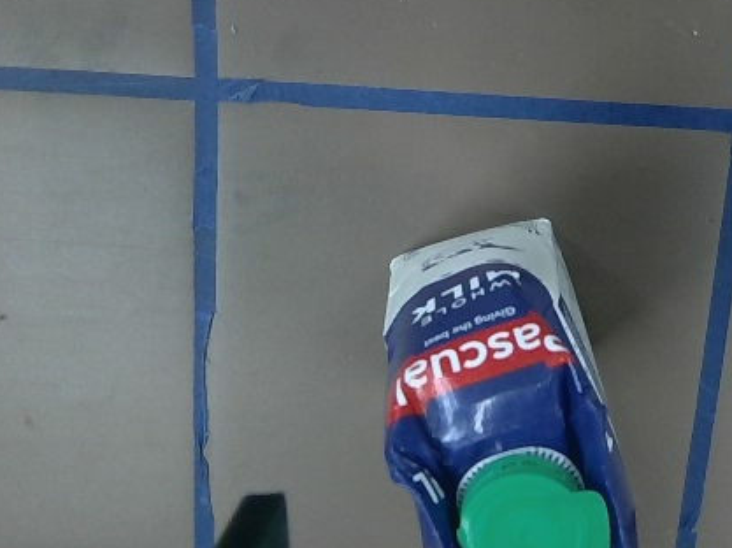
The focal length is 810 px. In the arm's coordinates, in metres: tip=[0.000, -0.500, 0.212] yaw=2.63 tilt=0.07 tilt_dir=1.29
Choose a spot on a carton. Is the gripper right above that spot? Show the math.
Carton: at (485, 352)
Spot straight below the gripper: (518, 427)
Gap right in the picture ≈ -0.008 m
Gap up in the picture ≈ 0.015 m
Picture right, in the arm's axes = (cos(yaw), sin(yaw)) = (cos(2.63), sin(2.63)) = (-0.872, 0.490)
Picture up, in the arm's axes = (-sin(yaw), cos(yaw)) = (-0.490, -0.872)
Move = gap right × picture right + gap up × picture up = -0.008 × (-0.872, 0.490) + 0.015 × (-0.490, -0.872) = (0.000, -0.017) m
Goal = tip + move = (0.000, -0.500) + (0.000, -0.017) = (0.000, -0.517) m
Length of the move = √(0.000² + (-0.017)²) = 0.017 m
Lined up (within 0.02 m)? 0.017 < 0.02, so yes
